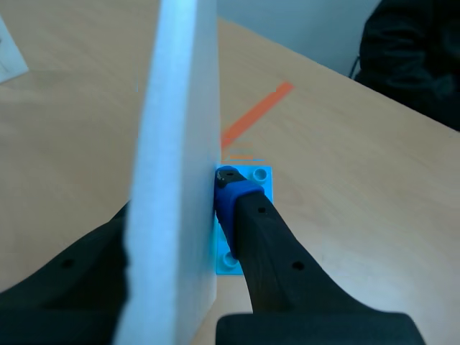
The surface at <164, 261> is 8.4 inches above the table.
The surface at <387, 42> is 1.8 inches above the table.
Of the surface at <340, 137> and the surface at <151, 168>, the surface at <340, 137> is lower.
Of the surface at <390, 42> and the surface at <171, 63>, the surface at <390, 42> is lower.
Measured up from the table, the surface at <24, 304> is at 8.5 inches.
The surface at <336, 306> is 8.8 inches above the table.
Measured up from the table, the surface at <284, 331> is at 9.1 inches.
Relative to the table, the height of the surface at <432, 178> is 0.0 inches.
